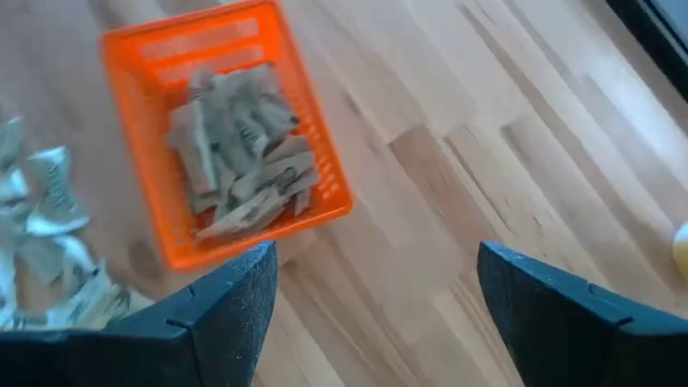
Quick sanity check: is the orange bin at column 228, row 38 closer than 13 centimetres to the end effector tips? no
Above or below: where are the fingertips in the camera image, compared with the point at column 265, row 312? above
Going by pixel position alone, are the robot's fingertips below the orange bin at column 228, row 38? yes
